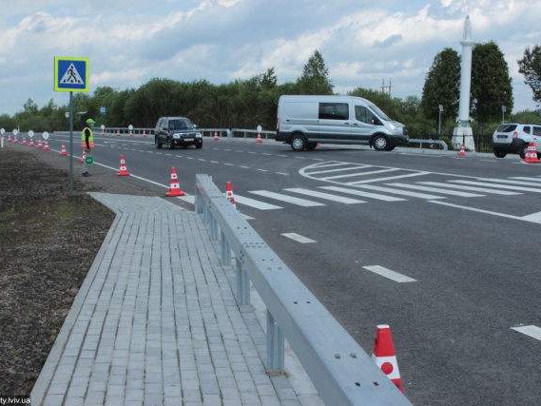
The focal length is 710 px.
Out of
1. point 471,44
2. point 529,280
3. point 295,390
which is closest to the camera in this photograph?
point 295,390

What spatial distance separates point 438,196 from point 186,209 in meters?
5.80

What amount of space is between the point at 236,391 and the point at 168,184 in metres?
16.9

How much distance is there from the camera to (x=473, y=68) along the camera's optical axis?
74.9 m

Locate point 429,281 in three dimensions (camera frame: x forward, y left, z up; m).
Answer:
(8.05, -1.79, -0.89)

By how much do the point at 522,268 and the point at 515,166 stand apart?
17723 mm

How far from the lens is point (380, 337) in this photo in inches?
153

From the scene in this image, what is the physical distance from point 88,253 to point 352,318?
4434 mm

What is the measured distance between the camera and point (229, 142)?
54.1 meters

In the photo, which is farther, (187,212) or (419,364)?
(187,212)

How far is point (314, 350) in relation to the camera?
351 centimetres

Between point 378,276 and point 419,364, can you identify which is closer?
point 419,364

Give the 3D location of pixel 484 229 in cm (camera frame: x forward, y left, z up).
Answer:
(1151, -346, -43)

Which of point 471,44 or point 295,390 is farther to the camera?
point 471,44

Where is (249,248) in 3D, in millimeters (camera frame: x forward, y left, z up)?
(6129, 180, -392)

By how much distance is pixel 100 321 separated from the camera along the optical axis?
20.0 ft

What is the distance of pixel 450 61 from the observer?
77925mm

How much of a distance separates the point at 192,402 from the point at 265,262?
151cm

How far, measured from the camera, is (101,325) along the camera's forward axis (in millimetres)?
5970

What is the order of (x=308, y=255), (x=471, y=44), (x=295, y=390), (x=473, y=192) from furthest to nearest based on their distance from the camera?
(x=471, y=44), (x=473, y=192), (x=308, y=255), (x=295, y=390)

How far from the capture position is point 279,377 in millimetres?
4844

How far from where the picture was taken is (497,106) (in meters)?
73.9

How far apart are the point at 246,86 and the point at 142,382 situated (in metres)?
75.2
